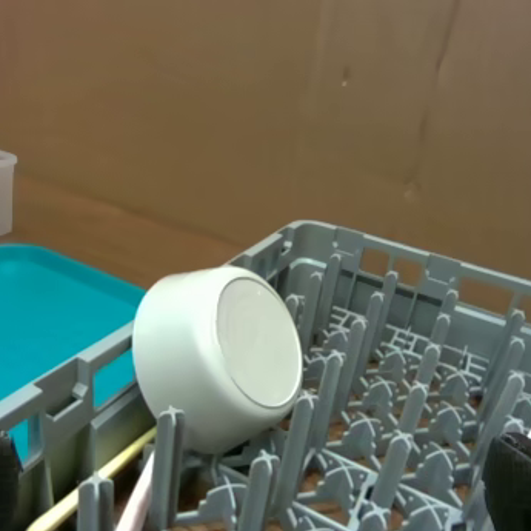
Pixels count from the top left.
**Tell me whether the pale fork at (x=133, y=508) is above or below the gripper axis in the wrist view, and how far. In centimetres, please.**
14.7 cm down.

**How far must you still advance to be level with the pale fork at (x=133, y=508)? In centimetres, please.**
Estimated 11.2 cm.

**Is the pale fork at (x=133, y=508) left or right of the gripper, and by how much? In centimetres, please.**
6.2 cm left, roughly.

